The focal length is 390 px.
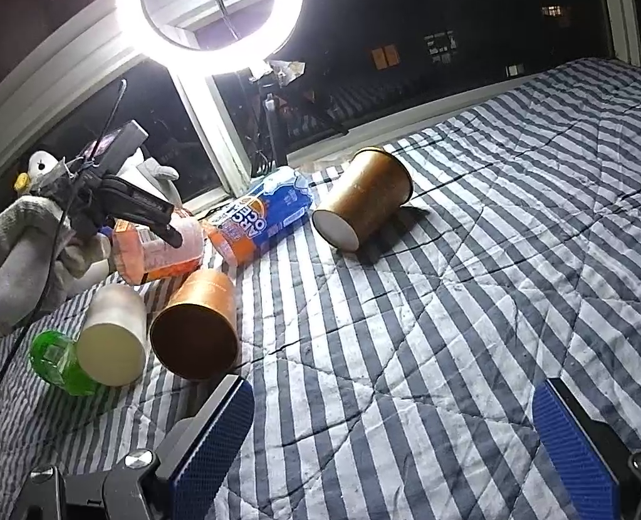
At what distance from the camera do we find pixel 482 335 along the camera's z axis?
0.23 m

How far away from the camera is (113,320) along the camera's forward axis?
333mm

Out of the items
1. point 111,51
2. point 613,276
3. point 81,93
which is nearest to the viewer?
point 613,276

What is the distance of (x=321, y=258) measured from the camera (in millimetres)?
384

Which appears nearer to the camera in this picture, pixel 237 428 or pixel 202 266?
pixel 237 428

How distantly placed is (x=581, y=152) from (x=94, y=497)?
1.562 ft

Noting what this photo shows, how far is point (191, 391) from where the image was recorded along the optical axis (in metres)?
0.30

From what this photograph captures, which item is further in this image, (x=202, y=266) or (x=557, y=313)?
(x=202, y=266)

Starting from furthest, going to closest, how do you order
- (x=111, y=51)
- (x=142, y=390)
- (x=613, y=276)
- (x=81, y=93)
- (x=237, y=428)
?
(x=81, y=93), (x=111, y=51), (x=142, y=390), (x=613, y=276), (x=237, y=428)

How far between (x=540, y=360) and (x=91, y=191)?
402 millimetres

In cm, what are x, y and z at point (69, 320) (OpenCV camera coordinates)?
(-43.9, 9.6, 55.9)

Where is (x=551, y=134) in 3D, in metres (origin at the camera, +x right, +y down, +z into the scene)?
(0.278, -0.160, 0.396)

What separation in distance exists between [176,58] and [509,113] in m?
0.50

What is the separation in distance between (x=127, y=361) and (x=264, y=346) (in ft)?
0.51

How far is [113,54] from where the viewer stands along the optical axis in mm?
530

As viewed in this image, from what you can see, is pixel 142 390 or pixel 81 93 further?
pixel 81 93

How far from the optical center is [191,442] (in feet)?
0.28

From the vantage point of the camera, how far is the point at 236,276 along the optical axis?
1.410 feet

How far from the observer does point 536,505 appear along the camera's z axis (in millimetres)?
132

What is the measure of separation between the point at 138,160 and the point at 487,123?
0.56 m

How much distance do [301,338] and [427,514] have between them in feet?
0.56

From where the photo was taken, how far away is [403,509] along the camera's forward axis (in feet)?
0.53

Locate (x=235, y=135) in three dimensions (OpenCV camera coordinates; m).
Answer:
(-0.160, -0.223, 0.664)
